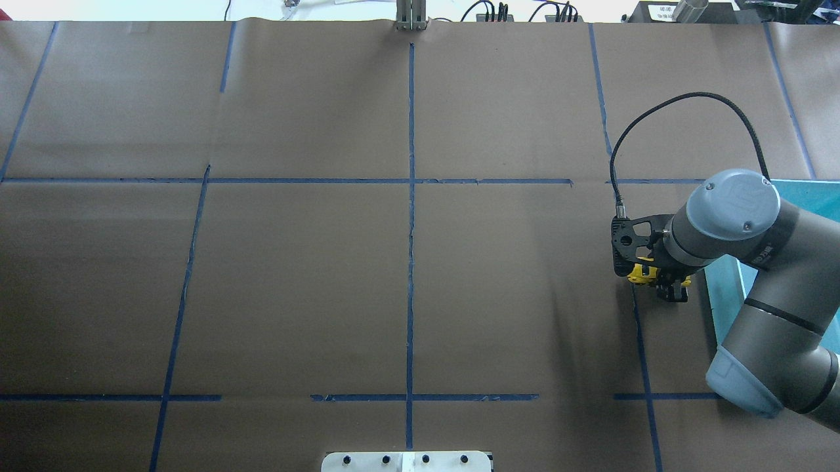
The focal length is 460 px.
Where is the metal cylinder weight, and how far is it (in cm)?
(685, 11), 108.0 cm
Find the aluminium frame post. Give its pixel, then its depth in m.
(411, 14), 0.991 m
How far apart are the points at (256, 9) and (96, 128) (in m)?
0.505
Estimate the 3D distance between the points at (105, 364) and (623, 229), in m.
0.849
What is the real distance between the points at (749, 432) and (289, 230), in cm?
85.2
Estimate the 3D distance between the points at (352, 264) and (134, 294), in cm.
39.0
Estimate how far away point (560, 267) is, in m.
0.837
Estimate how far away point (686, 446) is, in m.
0.734
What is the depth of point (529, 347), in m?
0.788
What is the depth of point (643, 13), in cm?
110.5
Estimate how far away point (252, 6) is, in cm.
119.0
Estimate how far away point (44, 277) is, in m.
0.822
